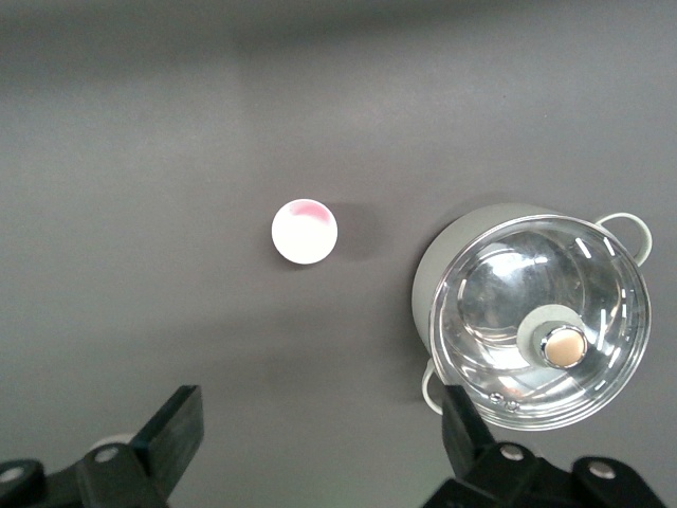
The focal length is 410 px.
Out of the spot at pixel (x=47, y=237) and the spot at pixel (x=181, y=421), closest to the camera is the spot at pixel (x=181, y=421).
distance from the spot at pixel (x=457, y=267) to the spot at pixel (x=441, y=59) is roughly 28 cm
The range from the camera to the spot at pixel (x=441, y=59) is 52 cm.
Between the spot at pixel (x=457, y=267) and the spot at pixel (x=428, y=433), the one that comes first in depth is the spot at pixel (x=457, y=267).
